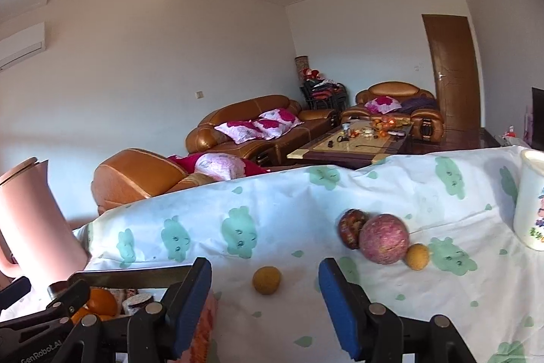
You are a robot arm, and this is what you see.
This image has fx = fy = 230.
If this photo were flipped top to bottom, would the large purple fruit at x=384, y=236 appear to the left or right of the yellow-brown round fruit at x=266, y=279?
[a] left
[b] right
b
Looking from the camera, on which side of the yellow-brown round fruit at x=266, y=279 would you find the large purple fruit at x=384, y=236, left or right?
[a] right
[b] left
a
